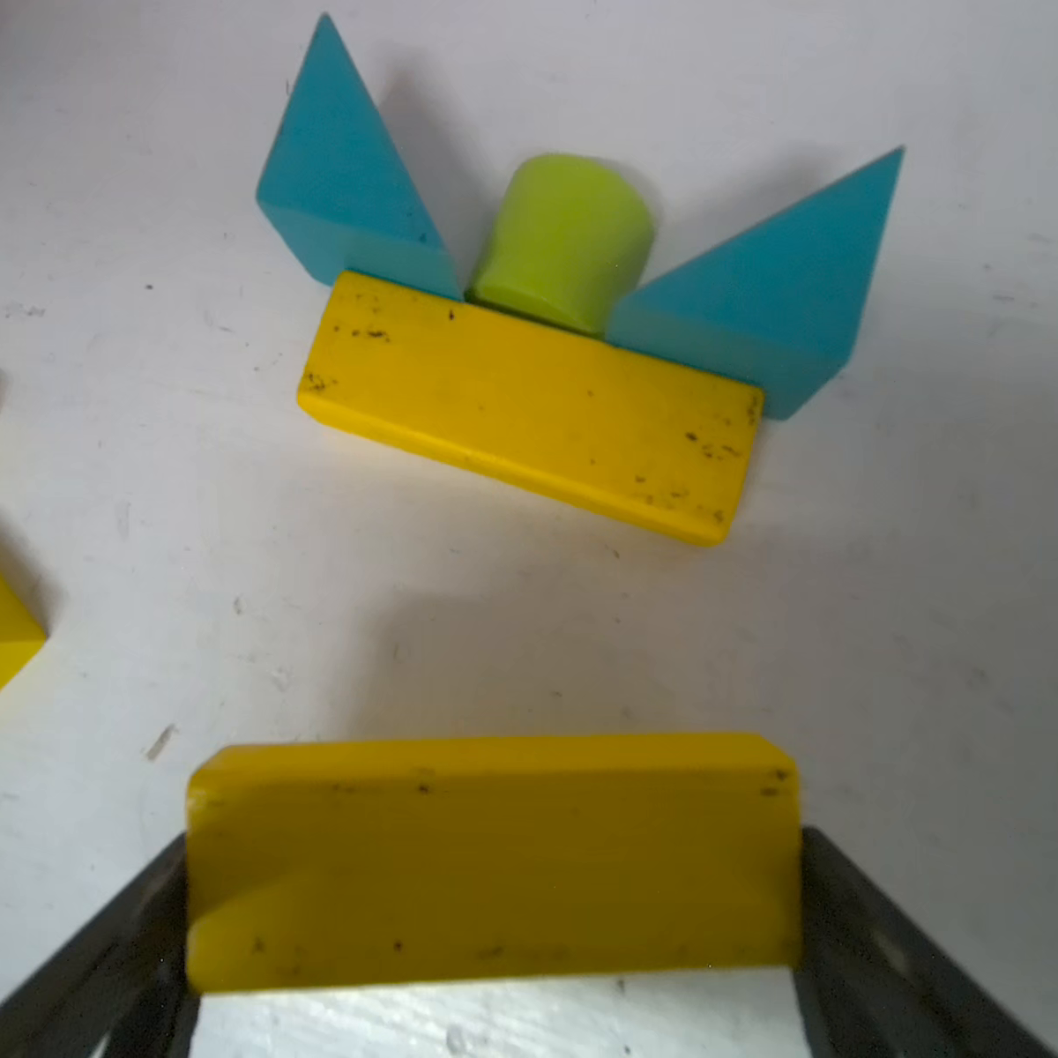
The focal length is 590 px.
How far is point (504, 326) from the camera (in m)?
0.12
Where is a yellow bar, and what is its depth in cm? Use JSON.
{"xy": [603, 428], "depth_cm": 11.6}
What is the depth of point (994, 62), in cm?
13.7
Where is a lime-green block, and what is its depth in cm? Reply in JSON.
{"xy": [573, 226], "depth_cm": 12.2}
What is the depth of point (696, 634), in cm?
12.4
